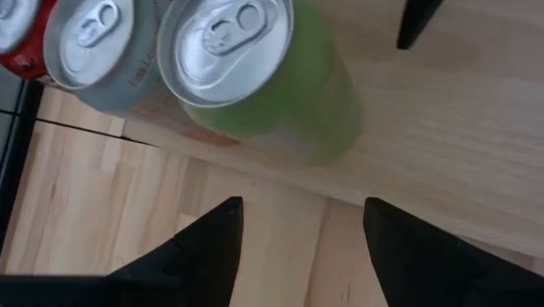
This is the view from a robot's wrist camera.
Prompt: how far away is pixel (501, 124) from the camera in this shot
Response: Roughly 17.9 centimeters from the viewpoint.

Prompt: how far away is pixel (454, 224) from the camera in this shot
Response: Roughly 17.8 centimeters from the viewpoint.

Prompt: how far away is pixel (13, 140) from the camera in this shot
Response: Roughly 39.5 centimeters from the viewpoint.

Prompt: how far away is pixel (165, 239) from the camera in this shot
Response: Roughly 30.0 centimeters from the viewpoint.

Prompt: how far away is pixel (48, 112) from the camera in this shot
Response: Roughly 39.7 centimeters from the viewpoint.

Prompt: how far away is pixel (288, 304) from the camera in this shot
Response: Roughly 24.6 centimeters from the viewpoint.

